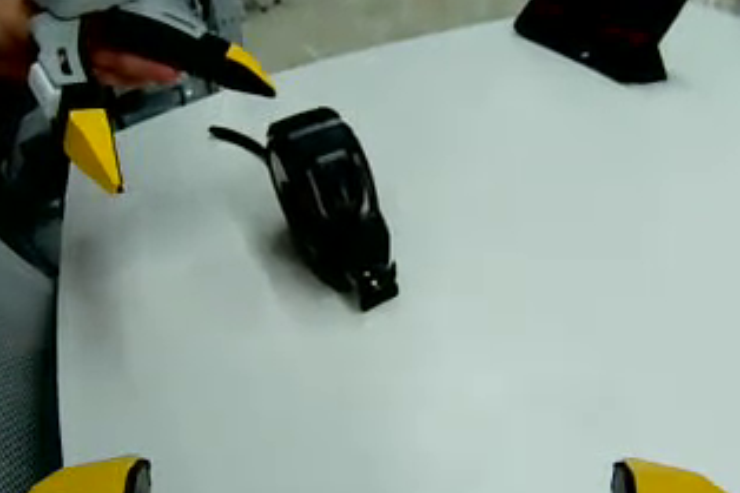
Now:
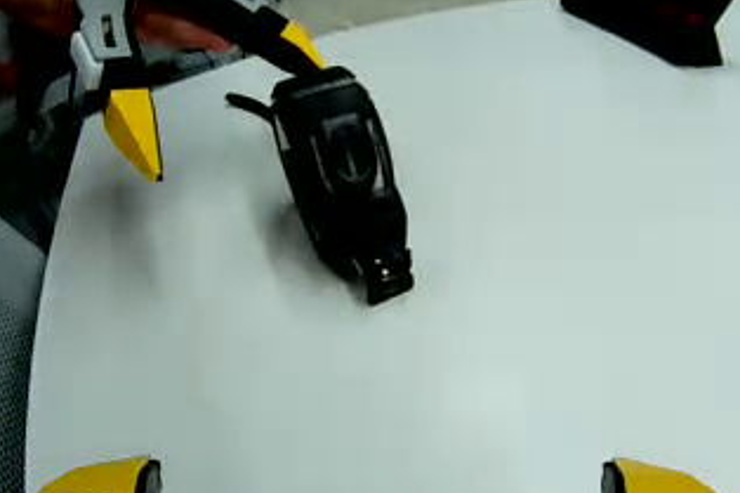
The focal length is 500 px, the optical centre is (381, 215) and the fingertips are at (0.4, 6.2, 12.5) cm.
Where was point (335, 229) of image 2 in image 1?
[329, 248]
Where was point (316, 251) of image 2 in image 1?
[310, 267]
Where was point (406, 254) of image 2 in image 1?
[391, 266]
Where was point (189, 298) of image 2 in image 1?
[198, 314]
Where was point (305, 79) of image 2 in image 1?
[292, 117]
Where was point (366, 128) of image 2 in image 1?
[353, 161]
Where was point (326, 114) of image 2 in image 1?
[320, 151]
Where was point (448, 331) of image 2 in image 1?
[432, 338]
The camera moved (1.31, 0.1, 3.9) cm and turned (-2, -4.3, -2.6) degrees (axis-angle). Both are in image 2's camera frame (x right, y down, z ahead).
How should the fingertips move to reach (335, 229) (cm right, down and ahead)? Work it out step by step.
Same point in image 1: (329, 248)
Lens distortion: small
With the camera's turn undone = (329, 248) rotated by (2, 4.3, 2.6) degrees = (366, 229)
Shift in x = 366 − 335 = 31 px
Pixels from centre = 366 − 381 = -15 px
Depth = (focal length × move right − pixels from centre × move ahead) / shift = (500 × 1.31 − (-15) × 3.9) / 31 = (655 − (-58.5)) / 31 = 713.5 / 31 = 23.0 cm
Right of the camera = (x − centre x) × depth / focal length = (335 − 381) × 23.0 / 500 = -2.1 cm
Down from the camera = (y − centre y) × depth / focal length = (229 − 215) × 23.0 / 500 = 0.6 cm
Offset = (right, down, depth) − fingertips = (-2.1, 0.6, 23.0) − (0.4, 6.2, 12.5) = (-2.5, -5.6, 10.5) cm
Between the fingers? no
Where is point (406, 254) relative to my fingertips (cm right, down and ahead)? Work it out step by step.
Same point in image 1: (391, 266)
Lens distortion: small
With the camera's turn undone = (391, 266) rotated by (2, 4.3, 2.6) degrees = (427, 250)
Shift in x = 427 − 406 = 21 px
Pixels from centre = 427 − 381 = 46 px
Depth = (focal length × move right − pixels from centre × move ahead) / shift = (500 × 1.31 − 46 × 3.9) / 21 = (655 − 179.4) / 21 = 475.6 / 21 = 22.6 cm
Right of the camera = (x − centre x) × depth / focal length = (406 − 381) × 22.6 / 500 = 1.1 cm
Down from the camera = (y − centre y) × depth / focal length = (254 − 215) × 22.6 / 500 = 1.8 cm
Offset = (right, down, depth) − fingertips = (1.1, 1.8, 22.6) − (0.4, 6.2, 12.5) = (0.7, -4.4, 10.1) cm
Between the fingers? no
